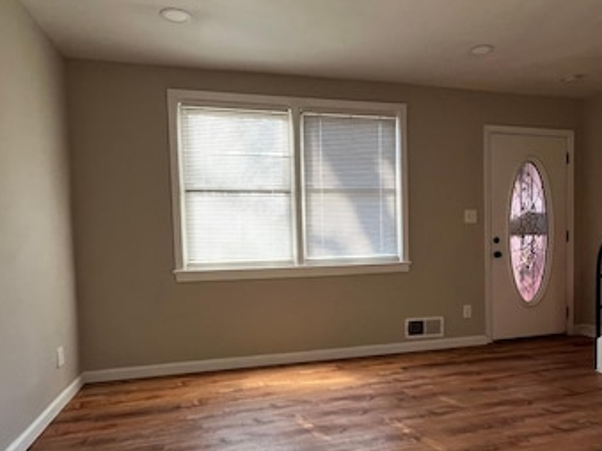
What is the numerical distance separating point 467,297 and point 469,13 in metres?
2.59

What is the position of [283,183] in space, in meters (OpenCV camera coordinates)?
(-0.13, -0.33, 4.19)

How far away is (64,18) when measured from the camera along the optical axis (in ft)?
10.5

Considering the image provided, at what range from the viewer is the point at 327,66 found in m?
4.00

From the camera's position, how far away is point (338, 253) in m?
4.28

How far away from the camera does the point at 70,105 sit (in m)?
3.88

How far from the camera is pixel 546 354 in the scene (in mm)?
4014

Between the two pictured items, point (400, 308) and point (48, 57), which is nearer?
point (48, 57)

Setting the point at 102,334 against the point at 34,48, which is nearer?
the point at 34,48

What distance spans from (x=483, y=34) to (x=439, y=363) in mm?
2592

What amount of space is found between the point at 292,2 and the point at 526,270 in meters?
3.46

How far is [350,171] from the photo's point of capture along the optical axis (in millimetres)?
4323

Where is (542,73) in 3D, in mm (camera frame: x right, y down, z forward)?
(2159, -1318, 4122)

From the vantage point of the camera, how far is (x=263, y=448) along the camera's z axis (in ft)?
7.86

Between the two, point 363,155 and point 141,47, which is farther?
point 363,155

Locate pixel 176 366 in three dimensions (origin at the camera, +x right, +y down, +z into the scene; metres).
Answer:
(-1.02, 1.21, 3.95)

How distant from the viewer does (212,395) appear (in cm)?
334

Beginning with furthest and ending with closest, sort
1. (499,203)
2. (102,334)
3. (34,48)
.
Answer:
(499,203)
(102,334)
(34,48)

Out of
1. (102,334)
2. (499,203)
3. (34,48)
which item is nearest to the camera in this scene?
(34,48)

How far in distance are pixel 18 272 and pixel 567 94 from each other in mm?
5024

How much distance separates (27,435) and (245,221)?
85.9 inches

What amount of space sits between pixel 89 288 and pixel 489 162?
379 cm

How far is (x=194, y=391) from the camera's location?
3.44m
